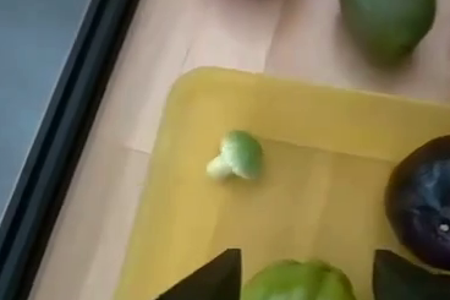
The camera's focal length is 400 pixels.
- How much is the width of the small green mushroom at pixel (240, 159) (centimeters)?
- 2.6 cm
